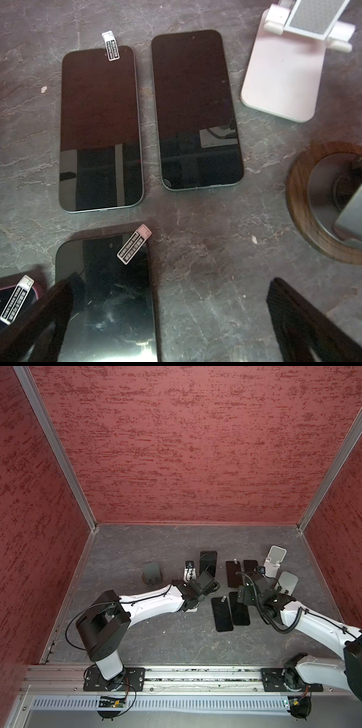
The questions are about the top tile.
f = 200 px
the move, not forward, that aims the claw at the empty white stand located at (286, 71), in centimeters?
11.4 centimetres to the right and 8.3 centimetres up.
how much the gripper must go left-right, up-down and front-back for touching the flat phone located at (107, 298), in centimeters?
4.3 centimetres to the left, 5.5 centimetres down and 3.4 centimetres forward.
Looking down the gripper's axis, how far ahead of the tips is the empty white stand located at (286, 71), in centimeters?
14.8 centimetres.
